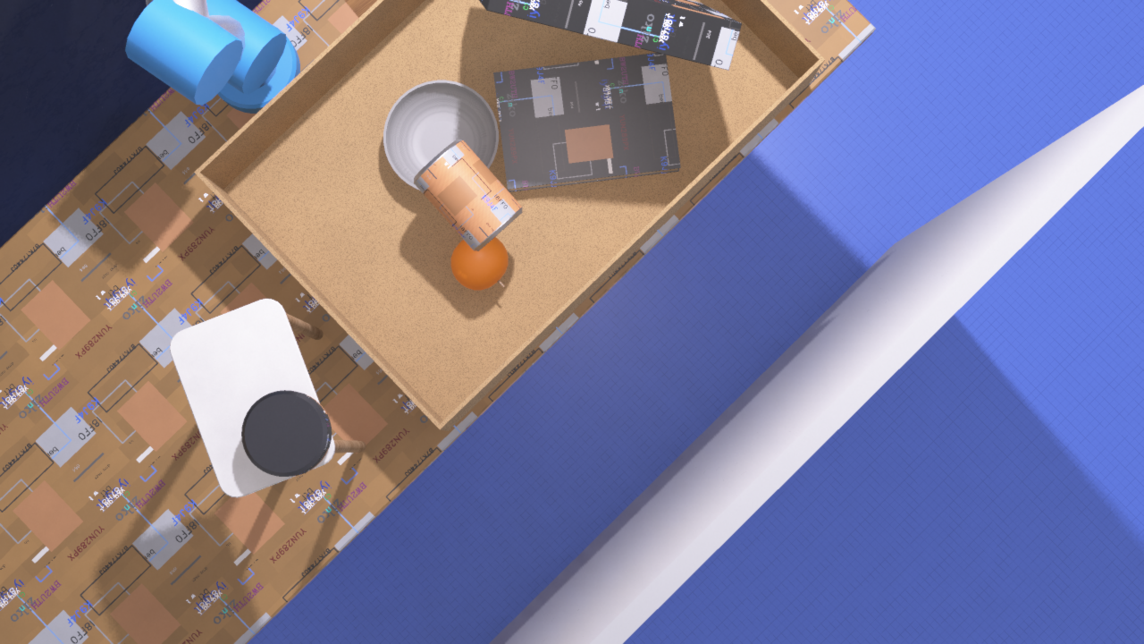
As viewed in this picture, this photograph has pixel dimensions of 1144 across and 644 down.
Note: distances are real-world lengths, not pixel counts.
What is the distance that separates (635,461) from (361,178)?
90.4 cm

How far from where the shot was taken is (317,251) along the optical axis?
1849mm

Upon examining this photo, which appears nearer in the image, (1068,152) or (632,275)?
(1068,152)

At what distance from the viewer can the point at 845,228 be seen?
261.1 centimetres

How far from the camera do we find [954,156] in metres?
2.621

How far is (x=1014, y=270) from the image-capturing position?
8.548ft

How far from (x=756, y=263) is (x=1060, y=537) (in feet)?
2.220

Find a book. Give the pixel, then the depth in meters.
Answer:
(586, 122), 1.838 meters

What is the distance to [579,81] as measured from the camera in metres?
1.842

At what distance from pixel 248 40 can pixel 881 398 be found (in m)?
1.321

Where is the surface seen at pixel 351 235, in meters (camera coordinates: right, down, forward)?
(-0.263, -0.103, 1.850)

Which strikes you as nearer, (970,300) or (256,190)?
(256,190)

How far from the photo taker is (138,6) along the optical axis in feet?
7.295

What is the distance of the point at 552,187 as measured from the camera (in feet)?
6.085

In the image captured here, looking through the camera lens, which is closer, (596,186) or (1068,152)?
(1068,152)

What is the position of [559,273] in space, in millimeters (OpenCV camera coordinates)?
(-15, -58, 1846)

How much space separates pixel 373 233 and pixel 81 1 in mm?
578

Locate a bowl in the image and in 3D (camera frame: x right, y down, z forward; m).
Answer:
(437, 126), at (-0.161, -0.234, 1.857)

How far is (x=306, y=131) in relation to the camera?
186.1 cm
